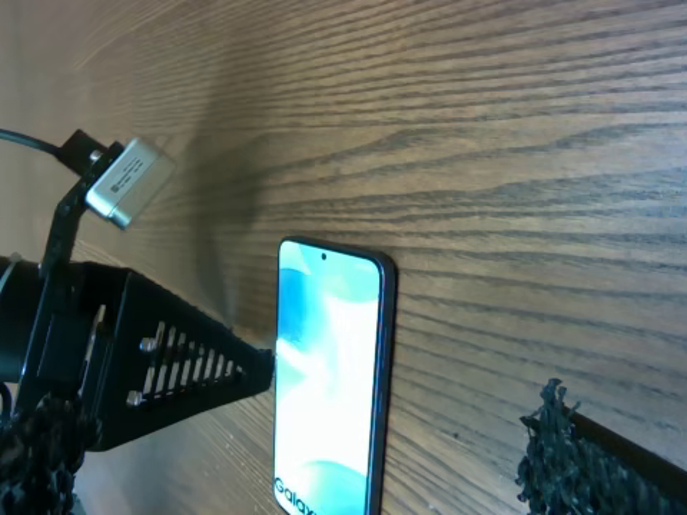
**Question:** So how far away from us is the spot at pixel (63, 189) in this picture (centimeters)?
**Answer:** Somewhere near 60.0 cm.

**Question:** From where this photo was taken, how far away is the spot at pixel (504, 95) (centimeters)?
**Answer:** Estimated at 15.9 cm.

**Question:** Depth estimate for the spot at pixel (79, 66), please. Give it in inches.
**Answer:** Approximately 19.9 in.

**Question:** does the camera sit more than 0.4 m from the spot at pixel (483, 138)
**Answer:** no

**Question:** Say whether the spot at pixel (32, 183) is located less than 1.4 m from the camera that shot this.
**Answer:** yes

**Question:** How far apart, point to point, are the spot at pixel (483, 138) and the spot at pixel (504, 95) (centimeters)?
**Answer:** It comes to 1.5 cm.

